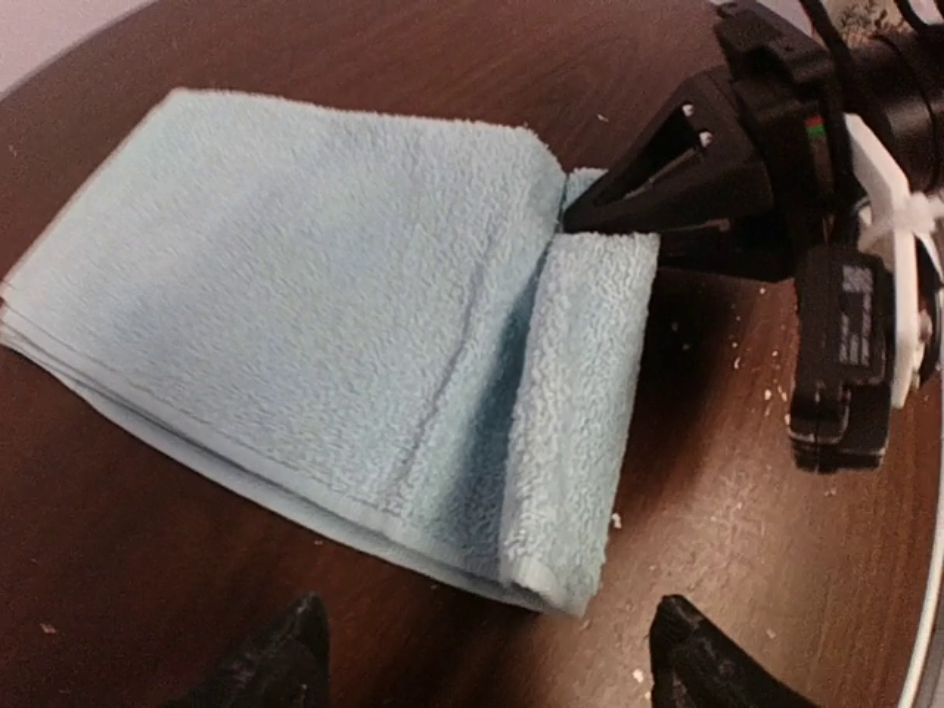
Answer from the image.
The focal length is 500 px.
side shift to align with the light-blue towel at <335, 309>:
left by 5 centimetres
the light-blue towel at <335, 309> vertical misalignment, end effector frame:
up by 4 centimetres
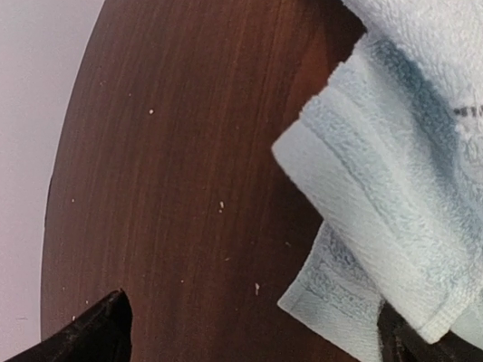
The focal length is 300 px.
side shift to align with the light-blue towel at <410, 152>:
right by 5 centimetres
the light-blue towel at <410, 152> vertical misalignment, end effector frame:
up by 5 centimetres
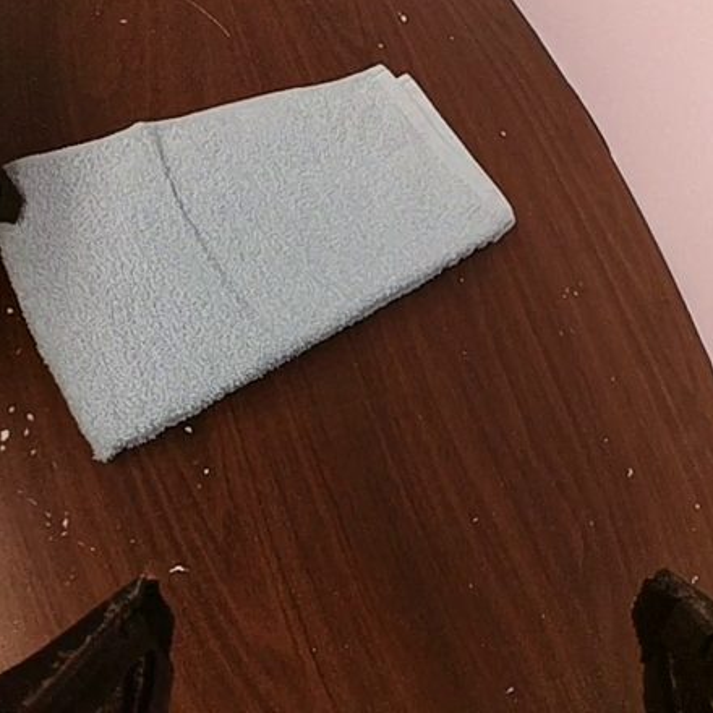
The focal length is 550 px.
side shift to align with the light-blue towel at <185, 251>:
left by 11 centimetres
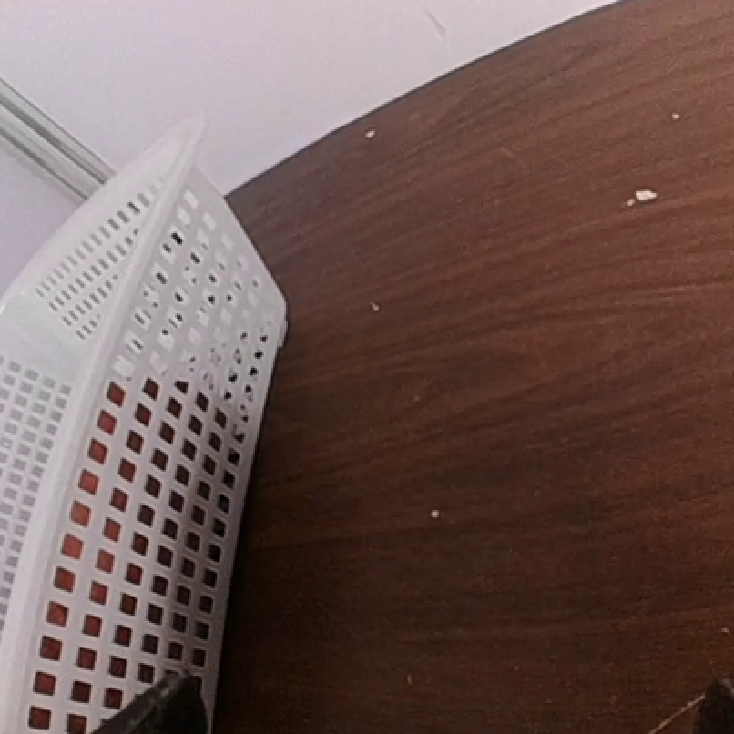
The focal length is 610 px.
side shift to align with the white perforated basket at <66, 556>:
left by 11 centimetres
